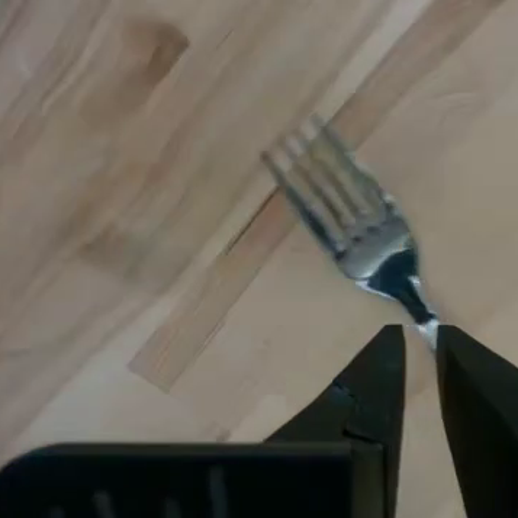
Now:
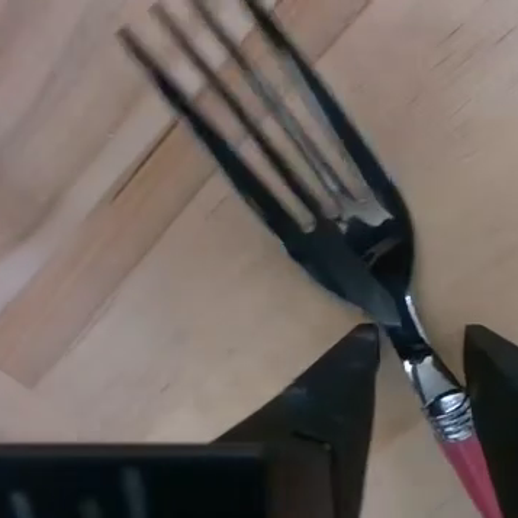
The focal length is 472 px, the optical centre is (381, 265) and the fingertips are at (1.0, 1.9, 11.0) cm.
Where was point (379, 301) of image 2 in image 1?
[395, 285]
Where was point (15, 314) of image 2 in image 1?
[158, 340]
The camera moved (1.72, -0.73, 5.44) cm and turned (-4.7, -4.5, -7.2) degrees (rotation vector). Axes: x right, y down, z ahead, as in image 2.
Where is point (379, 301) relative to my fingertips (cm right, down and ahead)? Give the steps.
Match in image 1: (395, 285)
Lens distortion: small
With the camera's turn undone = (395, 285) rotated by (4.7, 4.5, 7.2) degrees = (432, 250)
Shift in x = 432 - 379 = 53 px
Pixels from centre = 432 - 381 = 51 px
Depth = (focal length × move right - pixels from centre × move ahead) / shift = (472 × 1.72 - 51 × 5.44) / 53 = (811.84 - 277.44) / 53 = 534.4 / 53 = 10.1 cm
Right of the camera = (x - centre x) × depth / focal length = (379 - 381) × 10.1 / 472 = 0.0 cm
Down from the camera = (y - centre y) × depth / focal length = (301 - 265) × 10.1 / 472 = 0.8 cm
Offset = (right, down, depth) - fingertips = (0.0, 0.8, 10.1) - (1.0, 1.9, 11.0) = (-1.0, -1.1, -0.9) cm
Between the fingers? maybe
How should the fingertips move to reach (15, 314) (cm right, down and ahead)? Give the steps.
Match in image 1: (158, 340)
Lens distortion: small
With the camera's turn undone = (158, 340) rotated by (4.7, 4.5, 7.2) degrees = (198, 274)
Shift in x = 198 - 15 = 183 px
Pixels from centre = 198 - 381 = -183 px
Depth = (focal length × move right - pixels from centre × move ahead) / shift = (472 × 1.72 - (-183) × 5.44) / 183 = (811.84 - (-995.52)) / 183 = 1807.36 / 183 = 9.9 cm
Right of the camera = (x - centre x) × depth / focal length = (15 - 381) × 9.9 / 472 = -7.7 cm
Down from the camera = (y - centre y) × depth / focal length = (314 - 265) × 9.9 / 472 = 1.0 cm
Offset = (right, down, depth) - fingertips = (-7.7, 1.0, 9.9) - (1.0, 1.9, 11.0) = (-8.7, -0.9, -1.1) cm
Between the fingers? no
